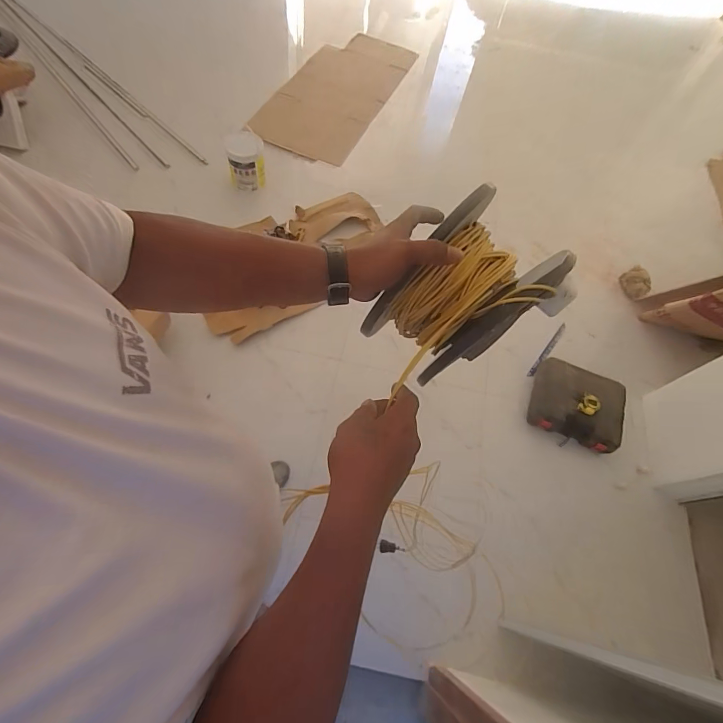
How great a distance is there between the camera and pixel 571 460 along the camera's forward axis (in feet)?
5.168

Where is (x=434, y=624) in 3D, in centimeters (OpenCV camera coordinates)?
(22.7, 81.3, 122.1)

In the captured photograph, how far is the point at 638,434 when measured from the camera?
171.4cm

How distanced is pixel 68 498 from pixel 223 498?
135mm

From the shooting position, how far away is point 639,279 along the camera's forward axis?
81.48 inches

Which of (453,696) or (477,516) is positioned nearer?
(453,696)

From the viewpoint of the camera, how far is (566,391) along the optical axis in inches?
63.88

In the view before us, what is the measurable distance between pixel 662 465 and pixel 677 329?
84.0 centimetres

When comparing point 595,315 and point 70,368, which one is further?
point 595,315

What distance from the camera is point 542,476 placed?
60.97 inches

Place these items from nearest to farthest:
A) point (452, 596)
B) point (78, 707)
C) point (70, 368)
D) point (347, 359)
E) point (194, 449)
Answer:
point (78, 707) < point (70, 368) < point (194, 449) < point (452, 596) < point (347, 359)

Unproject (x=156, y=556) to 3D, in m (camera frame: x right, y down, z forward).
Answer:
(-0.123, 0.116, 0.234)

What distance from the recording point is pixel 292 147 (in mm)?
2361

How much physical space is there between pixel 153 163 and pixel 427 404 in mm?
2152

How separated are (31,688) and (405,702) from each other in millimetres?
1419

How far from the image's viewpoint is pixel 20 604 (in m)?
0.161

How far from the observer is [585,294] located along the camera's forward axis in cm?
206.1

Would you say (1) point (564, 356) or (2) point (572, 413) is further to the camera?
(1) point (564, 356)

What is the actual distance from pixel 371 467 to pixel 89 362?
221 mm

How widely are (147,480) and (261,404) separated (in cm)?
132.2

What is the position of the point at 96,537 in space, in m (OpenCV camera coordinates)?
(-0.137, 0.091, 0.203)

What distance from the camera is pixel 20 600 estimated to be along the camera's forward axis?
16.1cm

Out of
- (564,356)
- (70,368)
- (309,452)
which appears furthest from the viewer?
(564,356)
